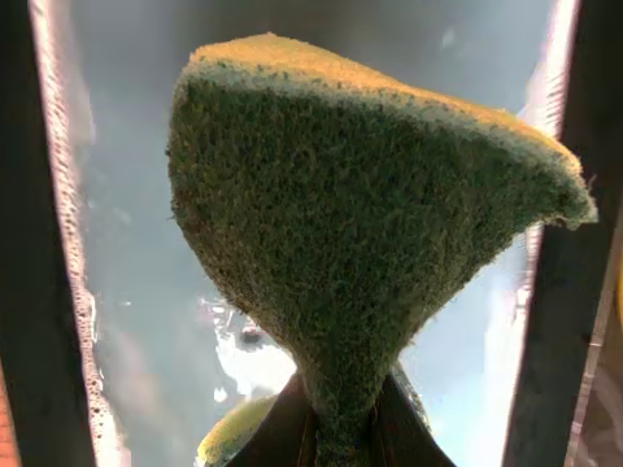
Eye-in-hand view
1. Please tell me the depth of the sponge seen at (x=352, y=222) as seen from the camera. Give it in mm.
70 millimetres.
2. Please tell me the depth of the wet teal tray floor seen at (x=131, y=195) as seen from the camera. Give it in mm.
153 millimetres.
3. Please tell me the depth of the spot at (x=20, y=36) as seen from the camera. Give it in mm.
130 millimetres.
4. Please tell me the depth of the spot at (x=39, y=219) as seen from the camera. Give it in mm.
143 millimetres.
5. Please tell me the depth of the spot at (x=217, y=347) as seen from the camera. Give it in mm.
172 millimetres.
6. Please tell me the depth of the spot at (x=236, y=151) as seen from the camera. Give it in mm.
70 millimetres.
